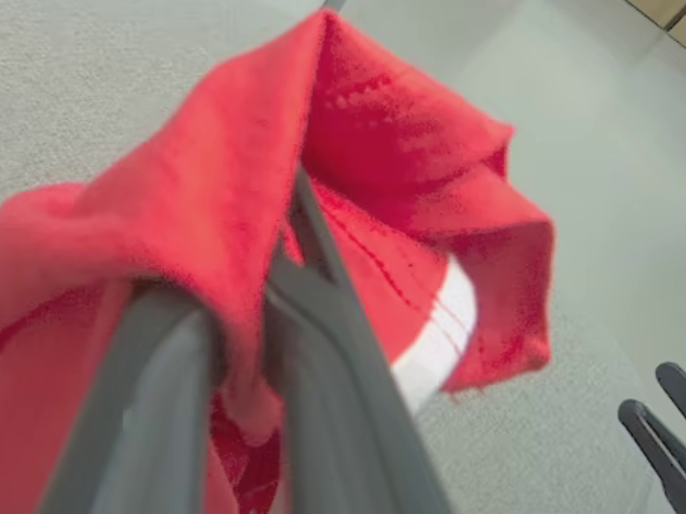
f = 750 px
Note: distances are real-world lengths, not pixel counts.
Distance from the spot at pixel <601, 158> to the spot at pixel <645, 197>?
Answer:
0.15 m
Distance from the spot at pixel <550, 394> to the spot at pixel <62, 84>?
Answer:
0.35 m
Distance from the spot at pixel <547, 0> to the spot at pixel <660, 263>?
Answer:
1.61 m
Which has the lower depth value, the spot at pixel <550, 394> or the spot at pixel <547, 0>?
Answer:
The spot at pixel <550, 394>
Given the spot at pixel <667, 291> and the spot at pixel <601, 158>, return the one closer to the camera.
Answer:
The spot at pixel <667, 291>
